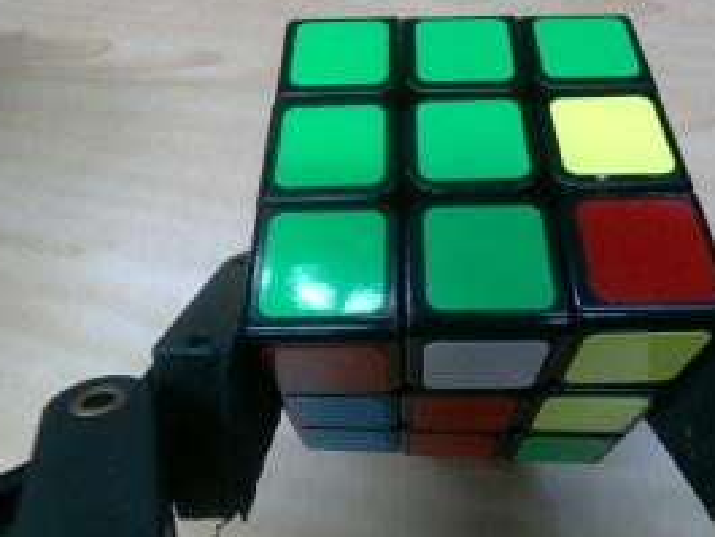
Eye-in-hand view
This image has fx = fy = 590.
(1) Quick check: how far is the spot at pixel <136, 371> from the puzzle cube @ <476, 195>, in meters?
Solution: 0.12 meters
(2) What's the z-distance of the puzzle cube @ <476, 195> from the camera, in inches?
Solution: 3 inches
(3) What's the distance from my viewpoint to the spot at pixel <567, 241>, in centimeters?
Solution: 7 centimeters
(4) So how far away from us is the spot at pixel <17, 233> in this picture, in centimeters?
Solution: 19 centimeters
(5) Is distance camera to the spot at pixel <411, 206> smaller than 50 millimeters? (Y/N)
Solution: N
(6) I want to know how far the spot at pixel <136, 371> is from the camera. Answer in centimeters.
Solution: 16 centimeters
